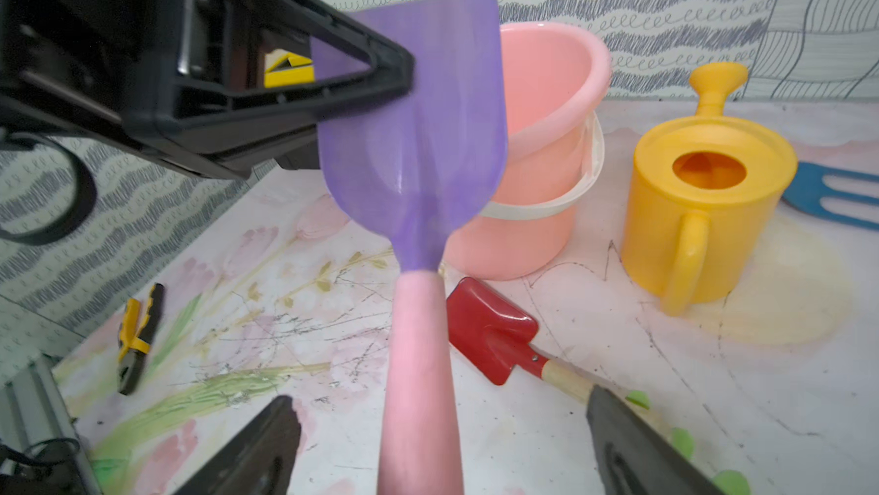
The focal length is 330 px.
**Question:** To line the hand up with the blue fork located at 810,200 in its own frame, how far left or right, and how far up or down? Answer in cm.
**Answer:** right: 35.5 centimeters, down: 3.6 centimeters

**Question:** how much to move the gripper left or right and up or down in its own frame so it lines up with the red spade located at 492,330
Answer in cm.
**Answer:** right: 5.0 centimeters, down: 14.4 centimeters

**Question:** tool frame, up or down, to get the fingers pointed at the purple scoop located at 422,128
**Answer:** up

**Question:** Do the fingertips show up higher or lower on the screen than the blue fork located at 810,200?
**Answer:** lower

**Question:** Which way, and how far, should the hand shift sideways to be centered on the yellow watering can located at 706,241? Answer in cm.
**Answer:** right: 17.5 centimeters

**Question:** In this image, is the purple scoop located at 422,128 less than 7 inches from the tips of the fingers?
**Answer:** yes

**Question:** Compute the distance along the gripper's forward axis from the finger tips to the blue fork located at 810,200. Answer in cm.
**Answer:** approx. 23.3 centimeters

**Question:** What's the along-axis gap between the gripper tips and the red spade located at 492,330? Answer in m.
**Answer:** approx. 0.184 meters

